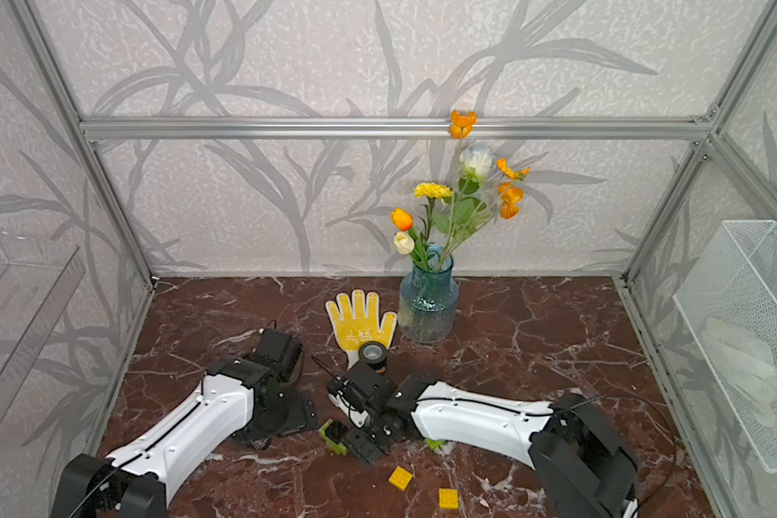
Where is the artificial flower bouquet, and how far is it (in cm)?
(450, 219), 96.8 cm
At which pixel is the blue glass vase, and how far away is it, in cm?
(427, 298), 104.0 cm
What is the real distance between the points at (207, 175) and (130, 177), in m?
0.16
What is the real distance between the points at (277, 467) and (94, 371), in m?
0.45
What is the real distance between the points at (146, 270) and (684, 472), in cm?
121.8
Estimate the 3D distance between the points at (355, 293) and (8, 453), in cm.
71.9
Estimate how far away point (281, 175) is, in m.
1.06
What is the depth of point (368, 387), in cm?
73.9
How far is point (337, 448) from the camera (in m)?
0.93
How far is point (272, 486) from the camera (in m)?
0.90
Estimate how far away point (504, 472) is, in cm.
92.5
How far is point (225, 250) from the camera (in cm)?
121.9
